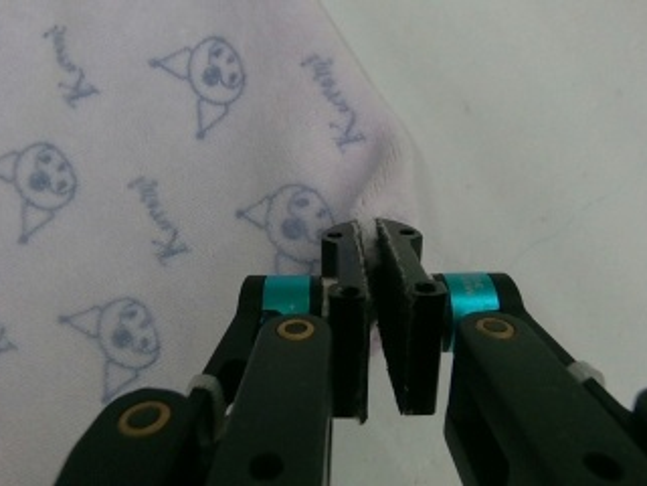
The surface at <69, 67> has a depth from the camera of 13.6 cm.
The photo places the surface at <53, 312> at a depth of 13.1 cm.
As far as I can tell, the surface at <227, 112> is 13.4 cm from the camera.
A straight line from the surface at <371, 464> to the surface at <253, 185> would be 8.8 cm long.
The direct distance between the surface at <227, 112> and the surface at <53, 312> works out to 8.0 cm.
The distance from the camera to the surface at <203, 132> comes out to 13.4 cm.
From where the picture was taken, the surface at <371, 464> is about 12.5 cm away.
